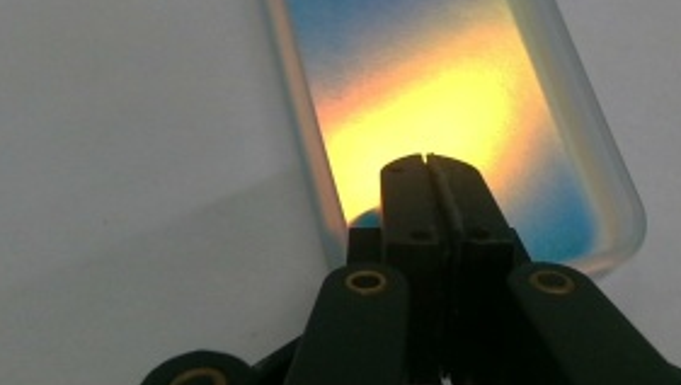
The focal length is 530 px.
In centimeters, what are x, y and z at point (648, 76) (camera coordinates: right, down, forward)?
(8.8, -3.3, 14.5)

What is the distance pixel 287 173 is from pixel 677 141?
0.352ft

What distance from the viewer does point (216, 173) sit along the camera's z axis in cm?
10.9

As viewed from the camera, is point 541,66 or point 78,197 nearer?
point 78,197

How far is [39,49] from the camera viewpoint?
0.11m

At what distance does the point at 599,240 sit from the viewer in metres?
0.12

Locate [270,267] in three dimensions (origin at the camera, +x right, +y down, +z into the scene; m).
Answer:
(-0.014, 0.015, 0.104)

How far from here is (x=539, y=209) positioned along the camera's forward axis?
122 millimetres

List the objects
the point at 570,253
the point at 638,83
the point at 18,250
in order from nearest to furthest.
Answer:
the point at 18,250, the point at 570,253, the point at 638,83

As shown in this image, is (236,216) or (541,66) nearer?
(236,216)

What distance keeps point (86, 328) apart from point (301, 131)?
56 millimetres

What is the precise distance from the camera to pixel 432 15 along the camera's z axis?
135 millimetres

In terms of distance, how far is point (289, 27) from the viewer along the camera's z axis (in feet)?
0.41

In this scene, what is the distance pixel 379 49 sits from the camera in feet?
0.42

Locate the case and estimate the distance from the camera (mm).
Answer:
(439, 49), 132 mm

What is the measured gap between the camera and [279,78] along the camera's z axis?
0.12m

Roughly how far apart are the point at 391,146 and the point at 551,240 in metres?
0.04

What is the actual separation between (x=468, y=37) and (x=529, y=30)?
0.064ft
